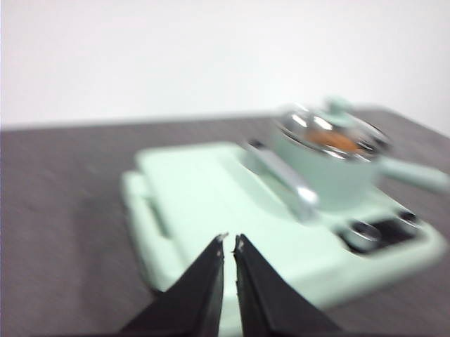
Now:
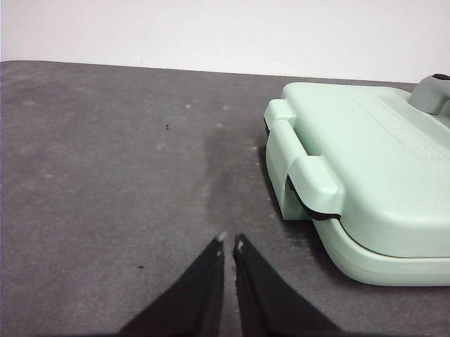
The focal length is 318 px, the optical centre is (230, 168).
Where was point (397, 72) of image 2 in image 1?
[245, 105]
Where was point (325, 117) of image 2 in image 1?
[174, 195]
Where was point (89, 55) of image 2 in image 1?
out of view
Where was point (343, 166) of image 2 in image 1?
[187, 248]
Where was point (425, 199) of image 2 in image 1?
hidden
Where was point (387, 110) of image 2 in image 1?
[224, 175]
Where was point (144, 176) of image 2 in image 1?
[10, 277]
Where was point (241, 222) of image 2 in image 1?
[115, 303]
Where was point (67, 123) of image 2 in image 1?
out of view
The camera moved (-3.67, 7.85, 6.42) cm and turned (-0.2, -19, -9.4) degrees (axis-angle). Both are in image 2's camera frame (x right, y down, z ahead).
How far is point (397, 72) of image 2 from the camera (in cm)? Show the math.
Match in image 1: (245, 105)
Lens distortion: small
Without the rotation = (245, 105) rotated by (0.2, 19, 9.4) degrees = (368, 111)
Shift in y = 111 - 72 = 39 px
Pixels from centre = 111 - 168 = -57 px
Depth = (focal length × move down - pixels from centre × move ahead) / shift = (318 × 7.85 - (-57) × 6.42) / 39 = (2496.3 - (-365.94)) / 39 = 2862.24 / 39 = 73.4 cm
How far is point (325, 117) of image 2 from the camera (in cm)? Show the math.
Match in image 1: (174, 195)
Lens distortion: small
Without the rotation = (174, 195) rotated by (0.2, 19, 9.4) degrees = (276, 193)
Shift in y = 193 - 117 = 76 px
Pixels from centre = 193 - 168 = 25 px
Depth = (focal length × move down - pixels from centre × move ahead) / shift = (318 × 7.85 - 25 × 6.42) / 76 = (2496.3 - 160.5) / 76 = 2335.8 / 76 = 30.7 cm
